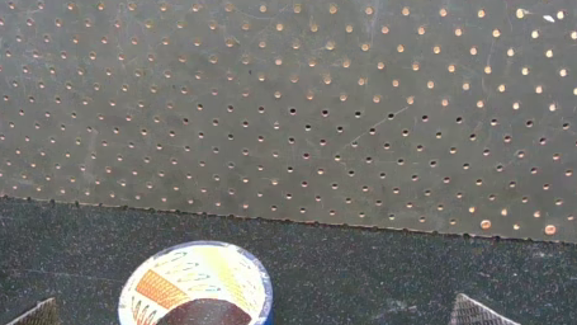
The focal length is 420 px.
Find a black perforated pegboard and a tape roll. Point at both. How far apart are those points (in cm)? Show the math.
Black perforated pegboard: pixel (406, 86), depth ≈ 31.1 cm
Tape roll: pixel (195, 305), depth ≈ 29.7 cm
Difference in the image plane ≈ 22.3 cm
Depth difference = 31.1 - 29.7 = 1.4 cm
Distance = √(difference in the image plane² + depth difference²) = √(22.3² + 1.4²) = 22.3 cm
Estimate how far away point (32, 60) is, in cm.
35.1
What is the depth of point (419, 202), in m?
0.350
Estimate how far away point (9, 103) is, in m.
0.372
